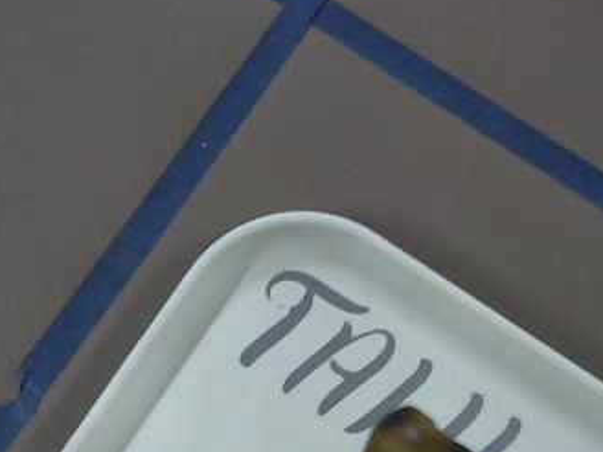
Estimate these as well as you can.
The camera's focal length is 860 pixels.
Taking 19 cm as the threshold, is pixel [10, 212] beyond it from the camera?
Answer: Yes
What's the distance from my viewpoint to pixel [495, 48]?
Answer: 24.2 cm
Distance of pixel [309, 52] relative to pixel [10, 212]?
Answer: 9.3 cm
